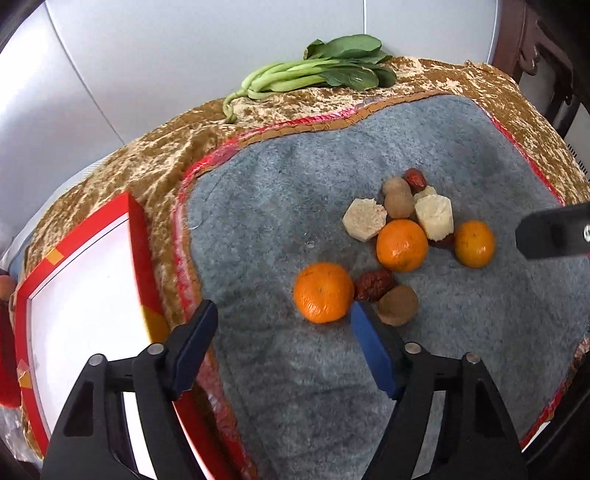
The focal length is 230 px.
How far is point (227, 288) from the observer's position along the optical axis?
5.76 inches

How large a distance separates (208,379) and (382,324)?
10.6 centimetres

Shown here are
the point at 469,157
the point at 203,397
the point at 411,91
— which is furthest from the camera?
the point at 411,91

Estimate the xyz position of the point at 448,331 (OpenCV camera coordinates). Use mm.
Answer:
(106, 56, 109)

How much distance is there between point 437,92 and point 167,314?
371mm

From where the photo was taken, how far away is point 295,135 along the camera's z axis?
0.185 meters

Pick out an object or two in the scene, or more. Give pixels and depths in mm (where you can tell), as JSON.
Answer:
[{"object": "red-rimmed white tray", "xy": [85, 288]}, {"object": "gold cloth", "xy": [155, 154], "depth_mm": 219}, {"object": "grey mat", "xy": [280, 207], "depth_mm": 165}, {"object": "dark wooden chair", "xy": [534, 55]}]

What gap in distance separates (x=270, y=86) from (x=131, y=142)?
208 millimetres

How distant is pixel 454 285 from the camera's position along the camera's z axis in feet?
0.400

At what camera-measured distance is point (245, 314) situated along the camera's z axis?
0.139 meters

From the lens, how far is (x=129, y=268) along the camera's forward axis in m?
0.162

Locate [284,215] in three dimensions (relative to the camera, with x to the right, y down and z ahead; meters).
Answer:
(0.000, -0.020, 0.163)

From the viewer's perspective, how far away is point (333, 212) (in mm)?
164

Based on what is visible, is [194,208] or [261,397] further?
[194,208]

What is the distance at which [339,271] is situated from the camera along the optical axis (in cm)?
12.8

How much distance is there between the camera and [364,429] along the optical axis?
0.093 metres

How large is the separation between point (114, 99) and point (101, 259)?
0.212 meters

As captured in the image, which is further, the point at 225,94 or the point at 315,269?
the point at 225,94
